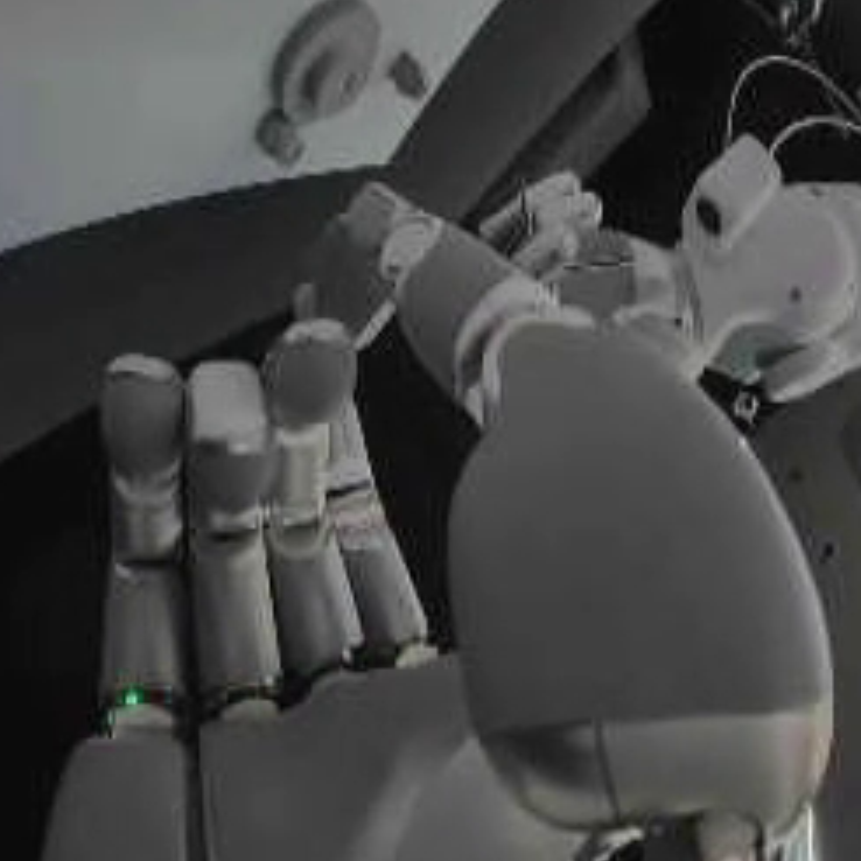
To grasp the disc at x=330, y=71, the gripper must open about 2.3 inches.
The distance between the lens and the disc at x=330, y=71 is 7.9 inches.
